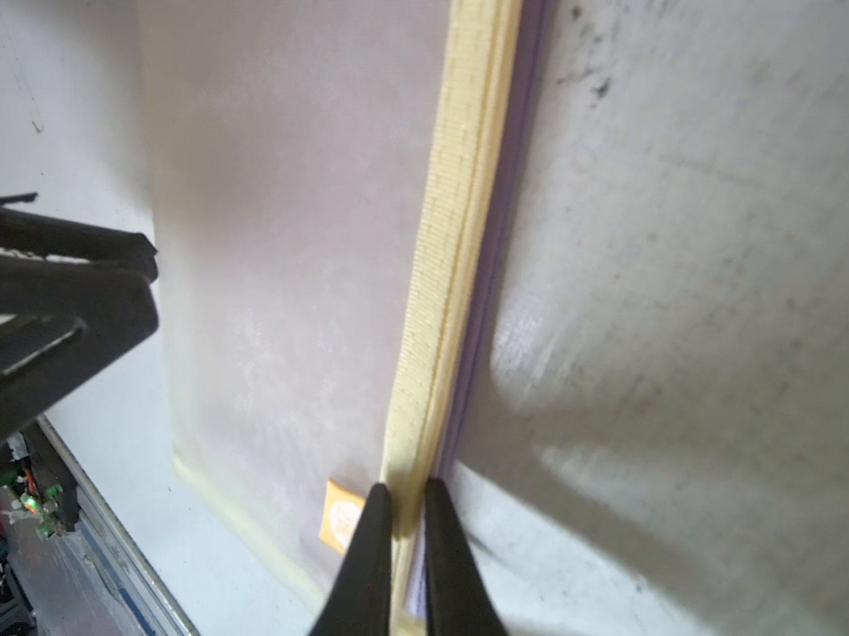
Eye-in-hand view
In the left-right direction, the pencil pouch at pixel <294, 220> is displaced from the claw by 31 millimeters left.
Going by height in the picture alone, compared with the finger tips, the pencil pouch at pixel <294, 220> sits higher.
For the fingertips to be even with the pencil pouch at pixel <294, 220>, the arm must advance 43 millimeters.
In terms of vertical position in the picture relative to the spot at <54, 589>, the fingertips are further up.
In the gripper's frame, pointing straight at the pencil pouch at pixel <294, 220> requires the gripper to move up.
